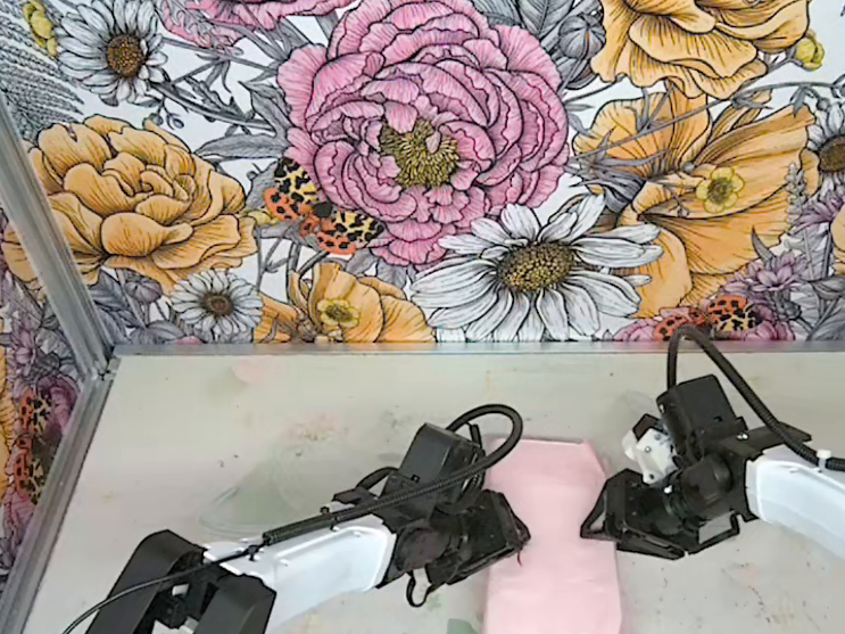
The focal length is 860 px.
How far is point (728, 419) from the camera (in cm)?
79.7
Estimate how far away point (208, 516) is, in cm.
107.0
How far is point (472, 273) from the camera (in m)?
1.193
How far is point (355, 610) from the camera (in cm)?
98.1
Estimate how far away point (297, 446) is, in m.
1.141
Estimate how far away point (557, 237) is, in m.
1.149
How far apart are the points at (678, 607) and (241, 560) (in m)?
0.588
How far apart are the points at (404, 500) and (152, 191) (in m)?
0.593
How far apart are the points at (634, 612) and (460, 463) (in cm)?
32.6
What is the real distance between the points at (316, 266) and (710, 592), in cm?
66.6
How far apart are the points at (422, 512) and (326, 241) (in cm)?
52.3
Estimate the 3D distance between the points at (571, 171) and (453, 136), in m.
0.154
